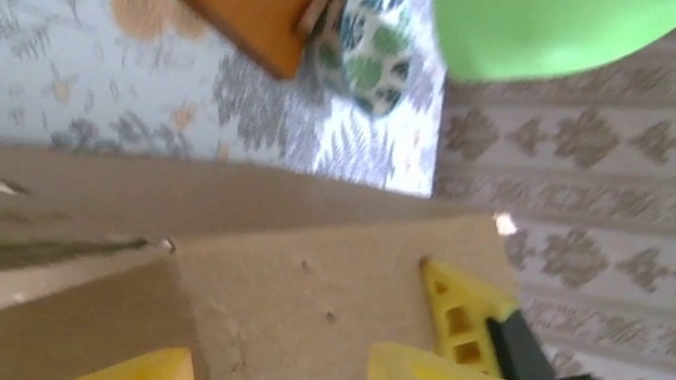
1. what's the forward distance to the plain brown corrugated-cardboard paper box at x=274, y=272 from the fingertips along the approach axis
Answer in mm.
50 millimetres
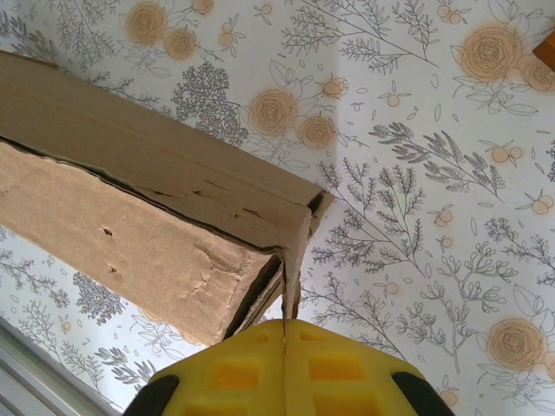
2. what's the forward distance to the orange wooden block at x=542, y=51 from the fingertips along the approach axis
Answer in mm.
195 millimetres
